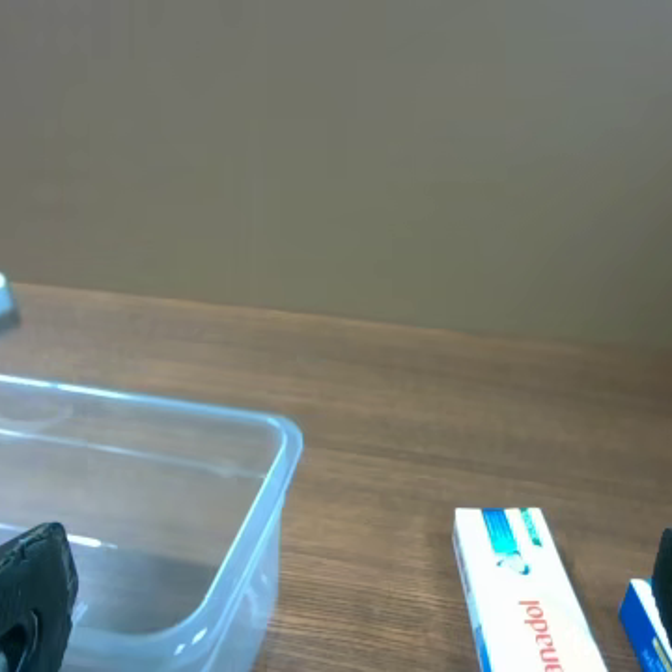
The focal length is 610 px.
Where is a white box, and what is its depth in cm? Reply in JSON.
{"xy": [529, 624], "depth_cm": 28.5}
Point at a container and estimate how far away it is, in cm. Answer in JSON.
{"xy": [155, 473], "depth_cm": 30.2}
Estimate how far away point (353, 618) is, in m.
0.307
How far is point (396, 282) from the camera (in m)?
0.622
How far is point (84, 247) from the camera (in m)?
0.649
